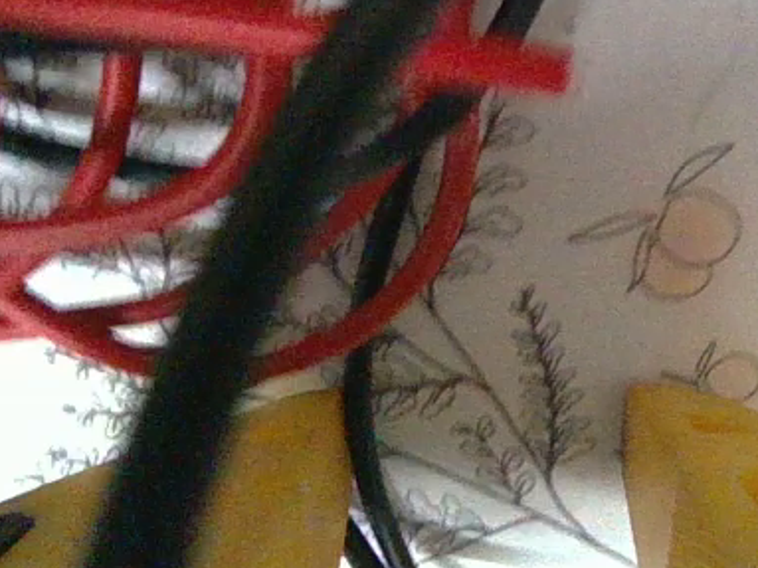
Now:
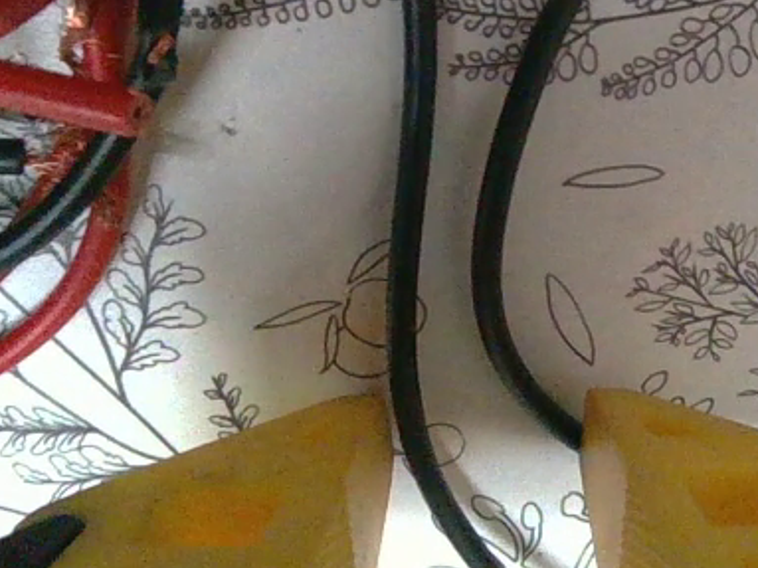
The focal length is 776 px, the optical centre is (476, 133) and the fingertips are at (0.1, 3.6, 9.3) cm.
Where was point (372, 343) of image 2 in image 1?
[683, 260]
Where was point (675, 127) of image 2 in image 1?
out of view
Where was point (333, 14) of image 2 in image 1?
out of view
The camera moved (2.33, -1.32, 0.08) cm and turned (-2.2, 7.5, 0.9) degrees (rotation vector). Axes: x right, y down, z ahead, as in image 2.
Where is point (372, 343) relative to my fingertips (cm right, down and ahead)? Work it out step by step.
Same point in image 1: (683, 260)
Lens distortion: small
Without the rotation = (683, 260) rotated by (2.2, -7.5, -0.9) degrees = (578, 224)
Parallax in x = 578 - 372 = 206 px
Pixels from centre = 578 - 476 = 102 px
Depth = (focal length · move right - pixels from centre · move ahead) / parallax = (776 · 2.33 - 102 · 0.08) / 206 = (1808.08 - 8.16) / 206 = 1799.92 / 206 = 8.7 cm
Right of the camera = (x - centre x) · depth / focal length = (372 - 476) · 8.7 / 776 = -1.2 cm
Down from the camera = (y - centre y) · depth / focal length = (343 - 133) · 8.7 / 776 = 2.4 cm
From the fingertips = (right, down, depth) - fingertips = (-1.2, 2.4, 8.7) - (0.1, 3.6, 9.3) = (-1.3, -1.2, -0.6) cm
Would the fingertips close on that exact spot? maybe
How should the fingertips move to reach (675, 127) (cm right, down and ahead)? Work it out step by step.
Same point in image 1: out of view, so can't triangulate
Depth ≈ 8.2 cm
Right of the camera = (x - centre x) · depth / focal length = (675 - 476) · 8.2 / 776 = 2.1 cm
Down from the camera = (y - centre y) · depth / focal length = (127 - 133) · 8.2 / 776 = -0.1 cm
From the fingertips = (right, down, depth) - fingertips = (2.1, -0.1, 8.2) - (0.1, 3.6, 9.3) = (2.0, -3.7, -1.1) cm
Would the fingertips close on that exact spot? no
